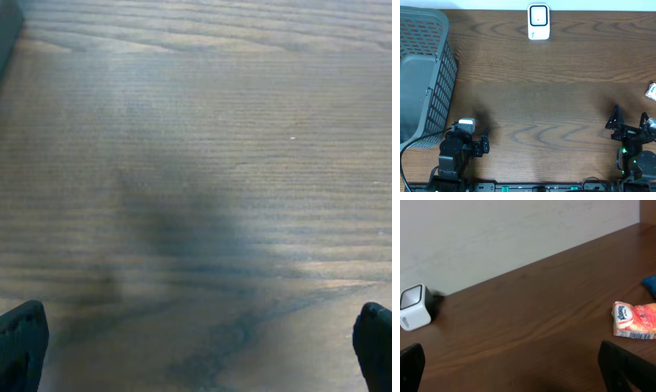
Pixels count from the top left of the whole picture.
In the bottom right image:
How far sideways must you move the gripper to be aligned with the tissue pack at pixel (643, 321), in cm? Right by 19.5 cm
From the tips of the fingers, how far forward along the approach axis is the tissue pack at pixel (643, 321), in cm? 14.0 cm
